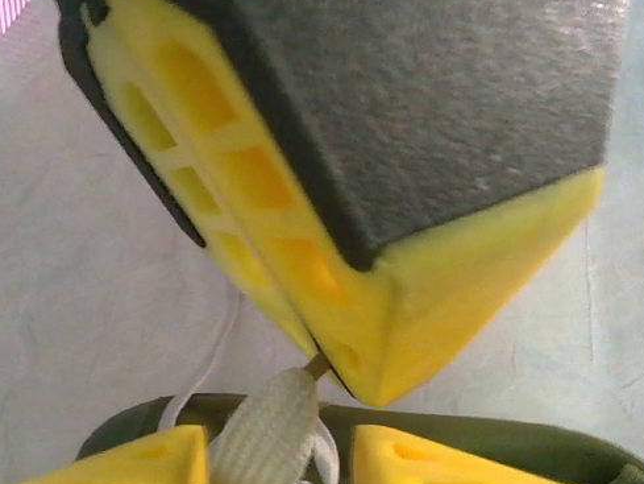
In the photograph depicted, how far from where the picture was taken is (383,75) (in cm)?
4.3

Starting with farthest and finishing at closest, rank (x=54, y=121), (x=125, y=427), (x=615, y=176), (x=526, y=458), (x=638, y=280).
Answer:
(x=54, y=121), (x=615, y=176), (x=638, y=280), (x=125, y=427), (x=526, y=458)

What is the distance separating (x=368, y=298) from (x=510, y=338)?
0.264m

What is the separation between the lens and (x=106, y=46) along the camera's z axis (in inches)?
2.51

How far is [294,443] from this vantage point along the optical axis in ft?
0.298

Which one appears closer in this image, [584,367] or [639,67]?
[584,367]

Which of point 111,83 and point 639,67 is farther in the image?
point 639,67

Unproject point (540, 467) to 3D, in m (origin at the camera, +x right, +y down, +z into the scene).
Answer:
(0.087, 0.090, 0.210)

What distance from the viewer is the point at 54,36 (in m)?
0.575

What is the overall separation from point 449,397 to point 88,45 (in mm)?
257

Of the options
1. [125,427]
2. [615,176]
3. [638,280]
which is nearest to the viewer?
[125,427]

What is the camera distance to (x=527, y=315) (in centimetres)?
30.0

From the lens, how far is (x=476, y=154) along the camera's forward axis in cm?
4.9

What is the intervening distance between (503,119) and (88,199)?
416 mm

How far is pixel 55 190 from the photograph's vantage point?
42.3cm

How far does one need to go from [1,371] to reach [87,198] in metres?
0.150

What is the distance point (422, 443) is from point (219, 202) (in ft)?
0.165

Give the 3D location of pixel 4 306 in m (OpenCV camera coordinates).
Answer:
(-0.233, 0.047, 0.358)

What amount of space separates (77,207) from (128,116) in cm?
37.4

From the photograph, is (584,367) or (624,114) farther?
(624,114)

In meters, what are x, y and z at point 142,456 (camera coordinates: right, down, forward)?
(-0.028, 0.033, 0.076)

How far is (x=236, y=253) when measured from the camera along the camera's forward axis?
0.261 feet

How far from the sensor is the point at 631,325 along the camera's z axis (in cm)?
28.8
